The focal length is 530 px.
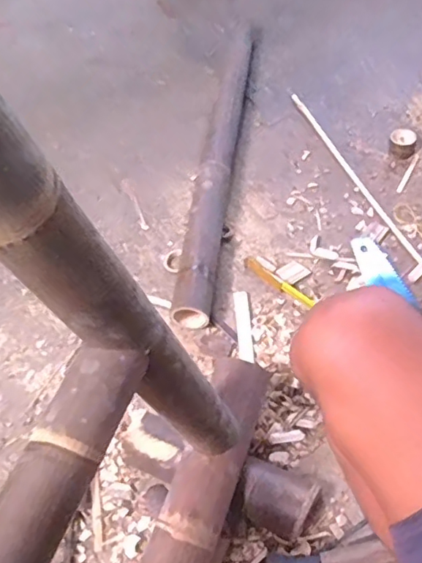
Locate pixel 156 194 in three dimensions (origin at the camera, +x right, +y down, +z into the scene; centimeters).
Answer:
(-10.7, -17.2, 114.1)

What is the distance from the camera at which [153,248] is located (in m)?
1.05

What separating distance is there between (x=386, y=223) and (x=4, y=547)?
0.85 meters

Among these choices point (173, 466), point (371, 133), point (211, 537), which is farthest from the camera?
point (371, 133)

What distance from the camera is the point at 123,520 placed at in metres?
0.73

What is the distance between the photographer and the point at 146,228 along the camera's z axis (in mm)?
1084

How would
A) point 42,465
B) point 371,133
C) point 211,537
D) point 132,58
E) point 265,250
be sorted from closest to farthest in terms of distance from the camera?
point 42,465, point 211,537, point 265,250, point 371,133, point 132,58

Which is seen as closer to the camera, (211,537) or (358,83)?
(211,537)

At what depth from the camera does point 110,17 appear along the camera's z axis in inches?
61.54

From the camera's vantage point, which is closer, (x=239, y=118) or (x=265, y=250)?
(x=265, y=250)

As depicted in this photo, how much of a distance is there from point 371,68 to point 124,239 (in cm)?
73.2

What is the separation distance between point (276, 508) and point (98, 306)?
409 mm

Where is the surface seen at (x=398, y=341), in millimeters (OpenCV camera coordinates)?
(141, 45, 385)

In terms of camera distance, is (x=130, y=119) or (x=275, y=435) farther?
(x=130, y=119)

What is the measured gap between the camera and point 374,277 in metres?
0.91

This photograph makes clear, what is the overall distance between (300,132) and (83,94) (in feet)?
1.70

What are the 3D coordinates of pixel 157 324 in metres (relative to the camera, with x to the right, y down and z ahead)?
(-0.045, 0.039, 0.470)

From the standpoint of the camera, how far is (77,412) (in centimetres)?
42.5

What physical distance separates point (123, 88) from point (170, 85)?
11.2 cm

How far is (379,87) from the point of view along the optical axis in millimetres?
1260

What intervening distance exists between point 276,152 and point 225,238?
261mm

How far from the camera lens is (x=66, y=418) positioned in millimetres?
423

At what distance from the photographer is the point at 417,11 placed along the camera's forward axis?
1417mm
